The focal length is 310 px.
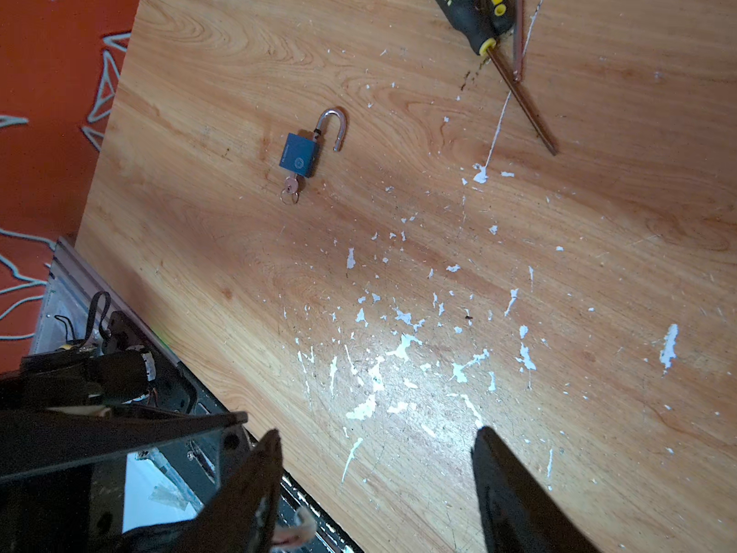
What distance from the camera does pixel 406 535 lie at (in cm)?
29.1

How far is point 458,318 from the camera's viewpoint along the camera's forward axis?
268mm

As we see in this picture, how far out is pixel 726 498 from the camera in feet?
0.642

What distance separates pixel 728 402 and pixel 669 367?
0.034 meters

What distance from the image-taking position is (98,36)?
1.586 ft

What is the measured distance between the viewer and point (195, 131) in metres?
0.410

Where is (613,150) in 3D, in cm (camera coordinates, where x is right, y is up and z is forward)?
(17.9, 8.6, 21.7)

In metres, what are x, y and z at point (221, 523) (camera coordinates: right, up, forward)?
(-0.029, -0.046, 0.064)

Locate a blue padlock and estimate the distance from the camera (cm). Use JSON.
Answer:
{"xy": [301, 155], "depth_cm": 32.2}

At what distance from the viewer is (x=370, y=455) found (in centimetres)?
30.7

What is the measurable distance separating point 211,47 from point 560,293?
1.576 feet

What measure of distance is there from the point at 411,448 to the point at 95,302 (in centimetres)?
51.8

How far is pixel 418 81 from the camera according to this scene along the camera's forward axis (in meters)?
0.279

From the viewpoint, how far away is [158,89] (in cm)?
44.3

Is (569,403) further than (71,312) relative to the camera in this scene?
No

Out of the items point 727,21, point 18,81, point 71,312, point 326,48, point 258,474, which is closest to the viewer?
point 258,474

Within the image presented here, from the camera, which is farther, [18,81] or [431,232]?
[18,81]

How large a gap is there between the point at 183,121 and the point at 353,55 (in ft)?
0.854
